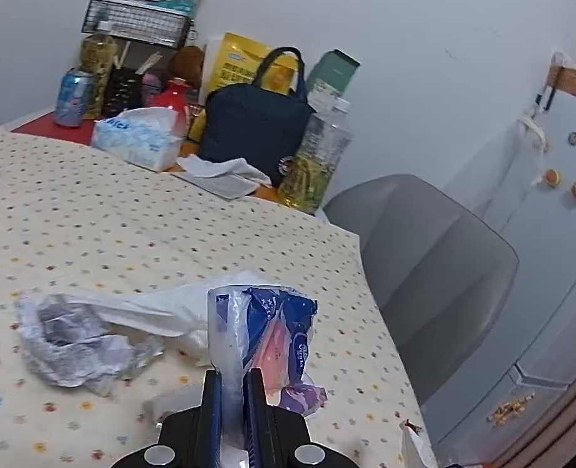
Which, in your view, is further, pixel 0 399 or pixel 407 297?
pixel 407 297

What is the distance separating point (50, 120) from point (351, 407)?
0.766 metres

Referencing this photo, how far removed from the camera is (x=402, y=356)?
73.5cm

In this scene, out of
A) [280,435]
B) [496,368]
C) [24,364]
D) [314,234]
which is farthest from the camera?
[496,368]

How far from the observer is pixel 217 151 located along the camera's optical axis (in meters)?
0.754

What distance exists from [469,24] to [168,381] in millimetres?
1285

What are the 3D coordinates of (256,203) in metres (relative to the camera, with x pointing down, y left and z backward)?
(-0.051, 0.052, -0.652)

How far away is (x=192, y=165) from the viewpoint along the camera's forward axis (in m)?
0.715

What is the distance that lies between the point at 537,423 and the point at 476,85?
1.251 metres

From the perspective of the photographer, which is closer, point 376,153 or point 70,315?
point 70,315

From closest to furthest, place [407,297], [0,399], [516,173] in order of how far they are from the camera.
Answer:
[0,399], [407,297], [516,173]

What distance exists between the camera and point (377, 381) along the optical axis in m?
0.379

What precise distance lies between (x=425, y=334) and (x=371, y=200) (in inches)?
13.01

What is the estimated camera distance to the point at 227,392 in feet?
0.384

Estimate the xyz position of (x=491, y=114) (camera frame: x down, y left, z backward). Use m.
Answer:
(-0.423, -0.706, -1.155)

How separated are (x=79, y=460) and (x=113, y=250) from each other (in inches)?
9.61

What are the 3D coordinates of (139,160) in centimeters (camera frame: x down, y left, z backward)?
(-12.6, 23.8, -59.3)

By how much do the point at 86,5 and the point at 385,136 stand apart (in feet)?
3.121

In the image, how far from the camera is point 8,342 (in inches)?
8.60

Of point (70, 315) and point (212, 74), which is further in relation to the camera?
point (212, 74)

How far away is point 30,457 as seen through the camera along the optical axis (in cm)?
15.8

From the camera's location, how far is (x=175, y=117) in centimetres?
60.9

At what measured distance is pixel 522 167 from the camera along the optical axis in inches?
44.33
